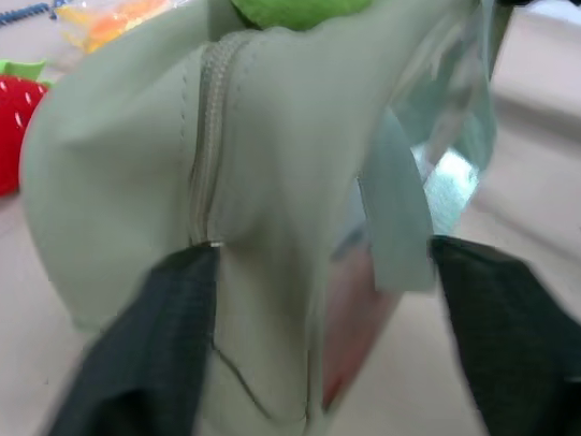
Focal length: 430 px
closest between point [31, 13] and point [520, 287]: point [520, 287]
which farther point [540, 315] vs point [324, 12]: point [324, 12]
camera range to point [275, 41]: 10 cm
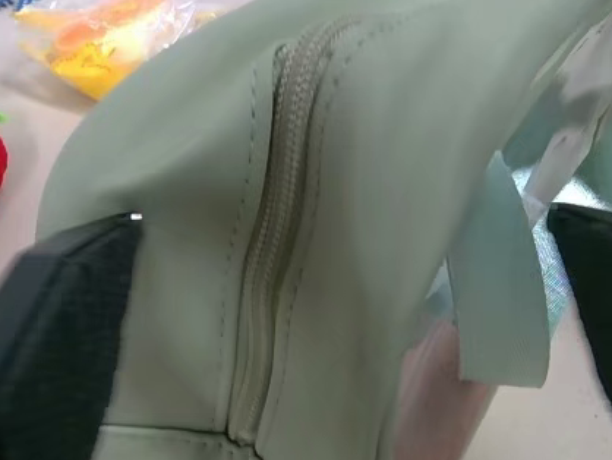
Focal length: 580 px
closest between point [73, 22] and point [208, 60]: point [208, 60]
camera range to point [218, 255]: 11 cm
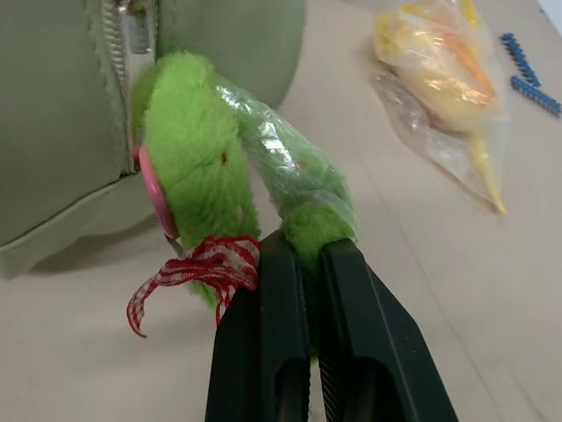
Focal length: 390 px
closest between point [504, 110] and point [42, 233]: point [42, 233]
camera range to point [421, 78]: 28 cm
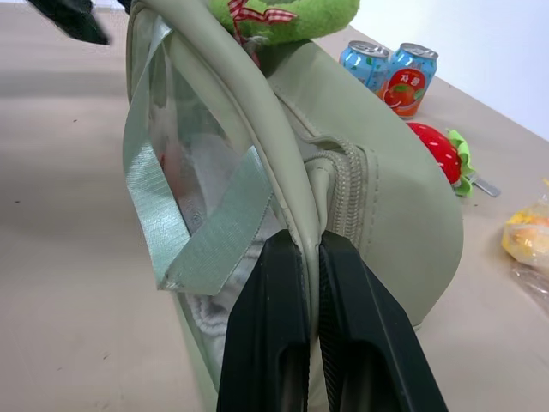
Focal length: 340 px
closest between point [299, 67] and point [322, 300]: point [322, 300]
camera range to point [285, 77]: 15 cm
